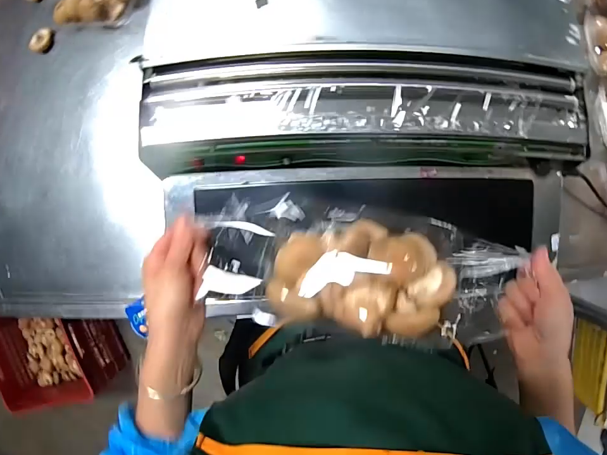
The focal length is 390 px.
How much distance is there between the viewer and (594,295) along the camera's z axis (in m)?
0.895

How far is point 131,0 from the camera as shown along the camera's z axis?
51.2 centimetres

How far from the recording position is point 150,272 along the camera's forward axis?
1.101 ft

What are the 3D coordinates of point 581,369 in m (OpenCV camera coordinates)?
(1.161, 0.615, 1.268)

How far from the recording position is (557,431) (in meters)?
0.213

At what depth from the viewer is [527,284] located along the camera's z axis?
31.4cm

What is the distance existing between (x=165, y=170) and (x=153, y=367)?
0.678ft

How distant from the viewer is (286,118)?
362 mm

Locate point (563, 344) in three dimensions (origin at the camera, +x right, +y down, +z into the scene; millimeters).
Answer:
(231, 107, 283)

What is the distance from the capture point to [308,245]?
335mm

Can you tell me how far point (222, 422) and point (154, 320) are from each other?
127 millimetres

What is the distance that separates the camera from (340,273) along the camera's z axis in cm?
31.9

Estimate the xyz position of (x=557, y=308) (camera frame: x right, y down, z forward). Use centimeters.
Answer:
(22.7, 7.4, 29.3)

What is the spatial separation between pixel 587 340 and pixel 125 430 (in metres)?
1.662

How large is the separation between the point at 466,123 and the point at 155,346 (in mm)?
360

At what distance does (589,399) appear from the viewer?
3.870ft

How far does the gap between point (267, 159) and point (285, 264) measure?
12.2cm

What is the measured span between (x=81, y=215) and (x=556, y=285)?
655mm
